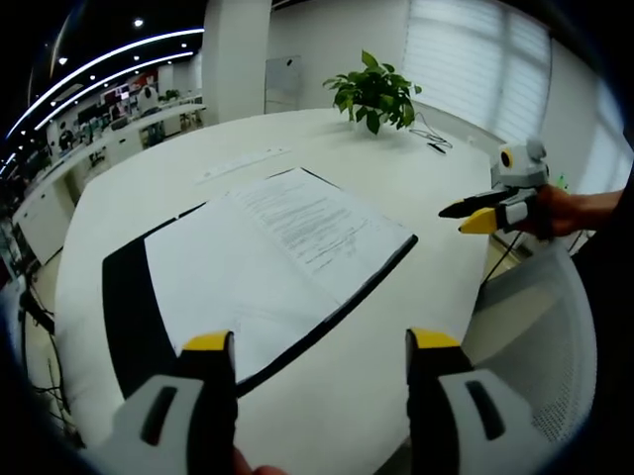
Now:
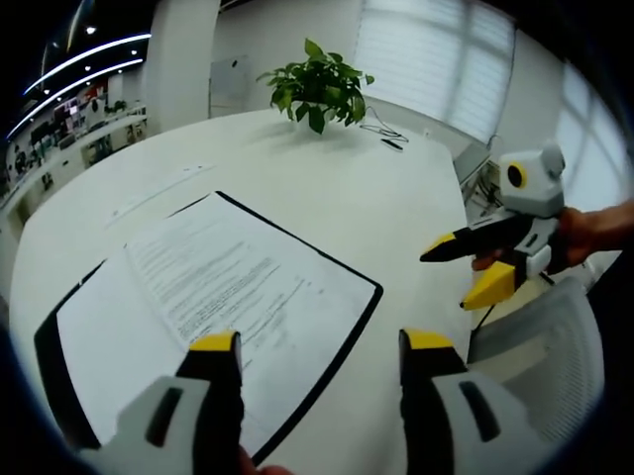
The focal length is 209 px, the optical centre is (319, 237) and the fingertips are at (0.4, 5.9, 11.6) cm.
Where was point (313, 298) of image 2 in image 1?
[373, 232]
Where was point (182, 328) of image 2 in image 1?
[284, 239]
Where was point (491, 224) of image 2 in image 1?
[491, 194]
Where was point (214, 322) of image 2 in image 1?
[307, 237]
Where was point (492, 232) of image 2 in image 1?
[490, 198]
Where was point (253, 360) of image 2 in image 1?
[333, 259]
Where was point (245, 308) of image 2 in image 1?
[328, 232]
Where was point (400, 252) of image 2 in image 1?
[432, 221]
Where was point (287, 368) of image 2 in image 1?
[355, 266]
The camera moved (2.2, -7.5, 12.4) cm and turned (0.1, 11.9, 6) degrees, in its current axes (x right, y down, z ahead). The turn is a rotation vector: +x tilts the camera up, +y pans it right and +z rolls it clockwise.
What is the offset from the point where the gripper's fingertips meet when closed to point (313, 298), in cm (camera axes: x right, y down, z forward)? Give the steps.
Same point in image 1: (373, 232)
Lens distortion: small
With the camera's turn undone = (373, 232) rotated by (-0.1, -11.9, -6) degrees = (328, 229)
Disparity in y = 229 − 298 = -69 px
Pixels from centre = 229 − 237 = -8 px
Depth = (focal length × move down − pixels from centre × move ahead) ÷ disparity = (209 × (-7.5) − (-8) × 12.4) ÷ (-69) = (-1567.5 − (-99.2)) ÷ (-69) = -1468.3 ÷ (-69) = 21.3 cm
Right of the camera = (x − centre x) × depth ÷ focal length = (313 − 319) × 21.3 ÷ 209 = -0.6 cm
Down from the camera = (y − centre y) × depth ÷ focal length = (298 − 237) × 21.3 ÷ 209 = 6.2 cm
Offset = (right, down, depth) − fingertips = (-0.6, 6.2, 21.3) − (0.4, 5.9, 11.6) = (-1.0, 0.3, 9.7) cm
Between the fingers? no
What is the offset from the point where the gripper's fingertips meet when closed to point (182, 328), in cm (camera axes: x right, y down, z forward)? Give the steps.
Same point in image 1: (284, 239)
Lens distortion: too large to triangulate
Depth by eye ≈ 15.5 cm
Right of the camera ≈ -13.1 cm
Down from the camera ≈ 8.7 cm
Offset = (right, down, depth) − fingertips = (-13.1, 8.7, 15.5) − (0.4, 5.9, 11.6) = (-13.5, 2.8, 3.9) cm
Between the fingers? no
